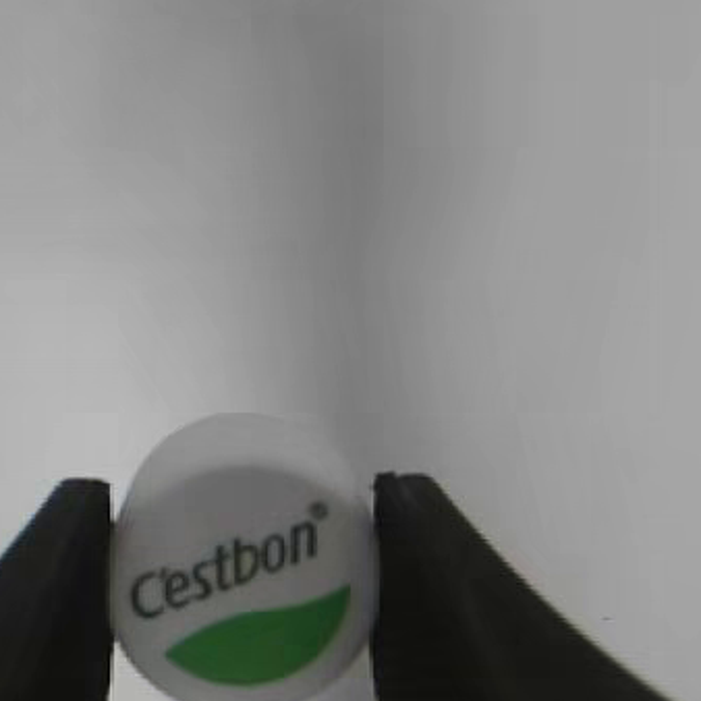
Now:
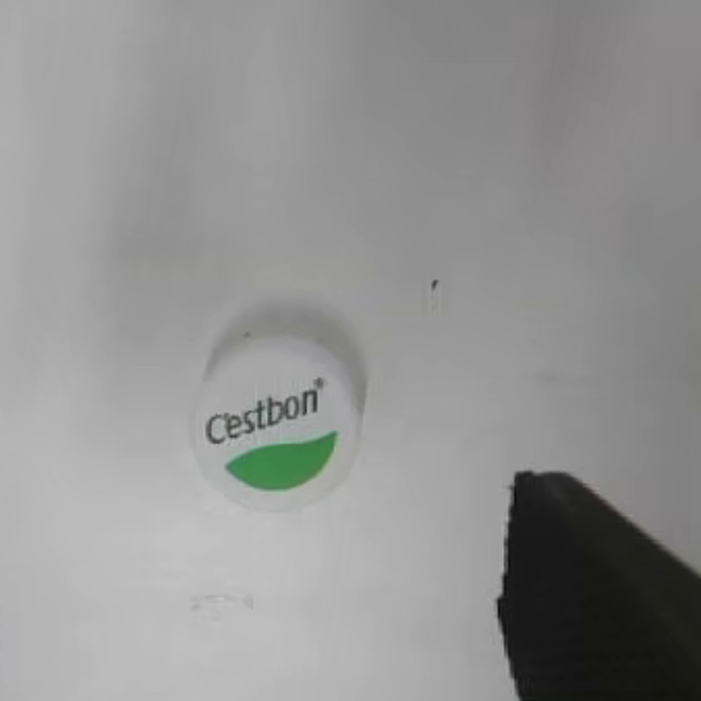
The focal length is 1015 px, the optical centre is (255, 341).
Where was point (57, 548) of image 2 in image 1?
out of view
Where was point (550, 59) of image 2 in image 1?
out of view
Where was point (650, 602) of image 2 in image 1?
on the gripper
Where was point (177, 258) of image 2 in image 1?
out of view
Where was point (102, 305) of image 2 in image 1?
out of view
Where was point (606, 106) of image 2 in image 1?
out of view
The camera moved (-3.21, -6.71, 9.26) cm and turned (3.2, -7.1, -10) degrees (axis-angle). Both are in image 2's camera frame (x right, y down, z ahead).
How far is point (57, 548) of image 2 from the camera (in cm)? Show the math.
Same point in image 1: out of view, so can't triangulate
Depth by eye ≈ 19.5 cm
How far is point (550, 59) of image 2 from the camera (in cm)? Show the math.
Same point in image 1: out of view, so can't triangulate
Depth by eye ≈ 17.1 cm
